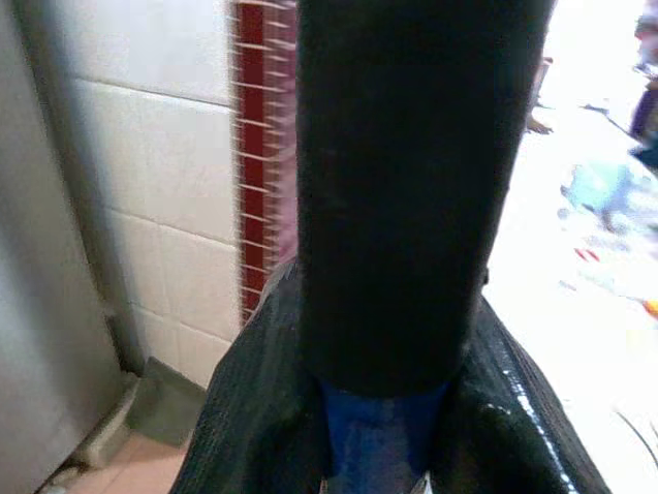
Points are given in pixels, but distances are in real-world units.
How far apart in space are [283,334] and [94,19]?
71.1cm

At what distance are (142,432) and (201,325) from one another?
0.966 ft

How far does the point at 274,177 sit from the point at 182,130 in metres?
0.163

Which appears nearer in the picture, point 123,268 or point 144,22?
point 144,22

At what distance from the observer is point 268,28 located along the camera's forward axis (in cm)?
49.4

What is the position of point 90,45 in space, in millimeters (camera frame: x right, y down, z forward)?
(-355, -299, 620)

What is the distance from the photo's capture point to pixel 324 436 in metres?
0.063

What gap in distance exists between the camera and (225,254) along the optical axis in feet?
2.313

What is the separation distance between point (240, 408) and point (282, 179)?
548mm

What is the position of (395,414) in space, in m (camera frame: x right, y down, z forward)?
(0.009, 0.024, 0.061)

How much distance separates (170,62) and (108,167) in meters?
0.247

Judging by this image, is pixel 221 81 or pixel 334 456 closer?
pixel 334 456

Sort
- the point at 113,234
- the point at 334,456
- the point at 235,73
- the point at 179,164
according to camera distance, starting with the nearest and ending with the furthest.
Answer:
the point at 334,456, the point at 235,73, the point at 179,164, the point at 113,234

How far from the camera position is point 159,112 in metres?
0.624

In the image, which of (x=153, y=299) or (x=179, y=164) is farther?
(x=153, y=299)

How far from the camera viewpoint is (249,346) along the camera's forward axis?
0.212 feet

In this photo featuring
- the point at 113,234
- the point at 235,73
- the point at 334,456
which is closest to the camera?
the point at 334,456

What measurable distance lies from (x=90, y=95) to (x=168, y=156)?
0.163m

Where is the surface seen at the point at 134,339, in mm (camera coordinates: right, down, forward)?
(-430, 205, 930)

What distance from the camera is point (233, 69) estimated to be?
1.772ft

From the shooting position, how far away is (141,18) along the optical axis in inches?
22.29

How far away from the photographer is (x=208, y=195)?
2.166 feet

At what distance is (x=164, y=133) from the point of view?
0.638 metres
